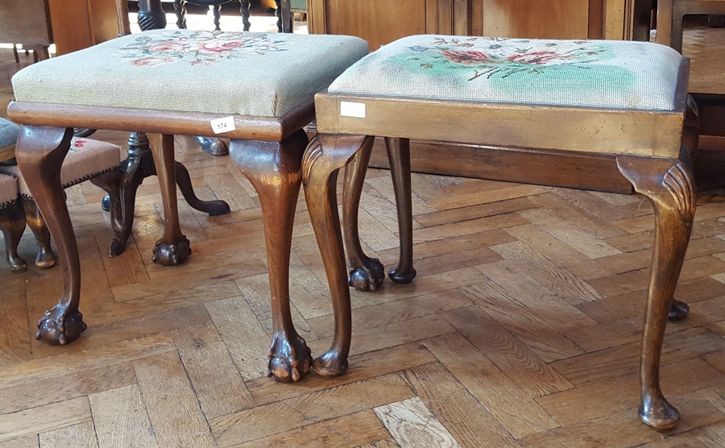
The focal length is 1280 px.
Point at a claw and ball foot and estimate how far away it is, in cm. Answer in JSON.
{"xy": [288, 358], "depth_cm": 175.7}
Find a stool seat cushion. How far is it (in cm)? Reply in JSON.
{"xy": [519, 71], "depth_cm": 160.6}
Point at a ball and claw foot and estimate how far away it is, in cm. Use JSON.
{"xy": [60, 326], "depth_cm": 188.9}
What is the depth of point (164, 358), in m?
1.862
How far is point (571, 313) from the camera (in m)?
1.964
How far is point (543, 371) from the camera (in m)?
1.795
